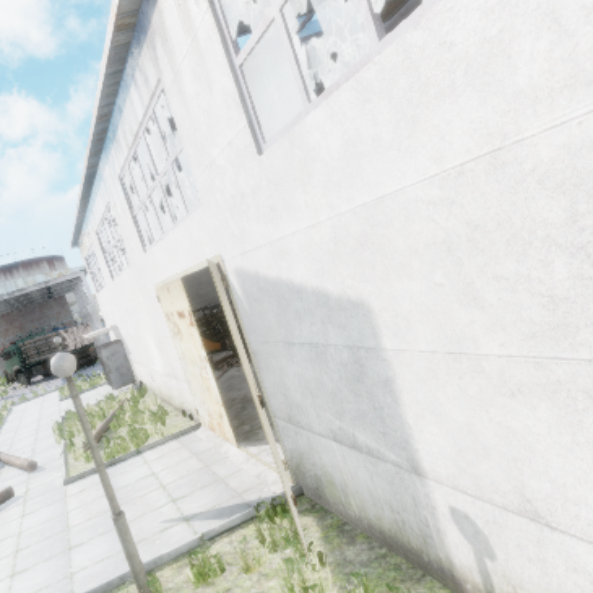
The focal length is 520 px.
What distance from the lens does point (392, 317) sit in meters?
4.85

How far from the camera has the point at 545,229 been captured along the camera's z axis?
3308 millimetres

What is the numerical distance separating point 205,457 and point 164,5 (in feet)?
28.6

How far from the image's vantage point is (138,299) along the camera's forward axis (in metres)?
16.2

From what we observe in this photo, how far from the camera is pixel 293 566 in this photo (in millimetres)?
6186

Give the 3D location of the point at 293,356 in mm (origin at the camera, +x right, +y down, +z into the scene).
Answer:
(-93, 812, 7013)

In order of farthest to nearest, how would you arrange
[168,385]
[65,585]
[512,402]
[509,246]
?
[168,385]
[65,585]
[512,402]
[509,246]

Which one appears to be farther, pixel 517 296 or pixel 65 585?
pixel 65 585

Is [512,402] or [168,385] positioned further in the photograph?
[168,385]

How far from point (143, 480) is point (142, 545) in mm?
3074

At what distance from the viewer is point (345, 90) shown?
440 cm

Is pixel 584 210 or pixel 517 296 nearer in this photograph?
pixel 584 210

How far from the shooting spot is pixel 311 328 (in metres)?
6.30

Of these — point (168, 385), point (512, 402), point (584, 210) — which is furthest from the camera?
point (168, 385)

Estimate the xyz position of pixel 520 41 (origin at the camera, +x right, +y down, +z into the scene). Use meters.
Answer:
(1.16, -1.36, 3.07)

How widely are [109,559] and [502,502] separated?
6.31 meters

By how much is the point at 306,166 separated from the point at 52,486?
1129 centimetres

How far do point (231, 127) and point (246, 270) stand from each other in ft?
6.60

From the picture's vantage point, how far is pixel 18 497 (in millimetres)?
12180

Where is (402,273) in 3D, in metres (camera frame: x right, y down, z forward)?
(0.84, -0.18, 4.53)

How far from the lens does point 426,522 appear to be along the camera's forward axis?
5465 mm

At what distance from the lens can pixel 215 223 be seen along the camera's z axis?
7.95 m

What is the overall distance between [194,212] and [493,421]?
19.6ft
